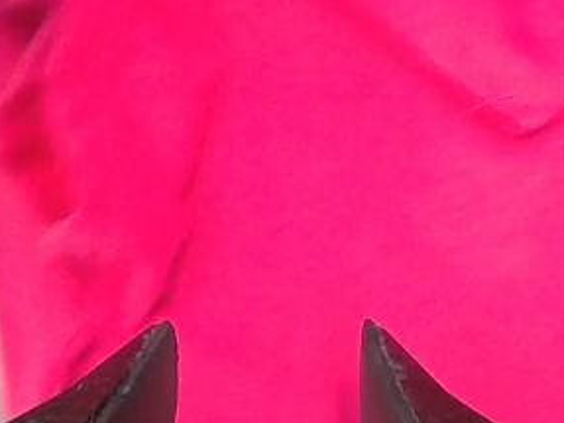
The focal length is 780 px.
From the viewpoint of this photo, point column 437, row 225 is 9.4 inches away.
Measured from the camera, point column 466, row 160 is 9.3 inches away.
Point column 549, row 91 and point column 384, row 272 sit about 2.8 inches from each other.
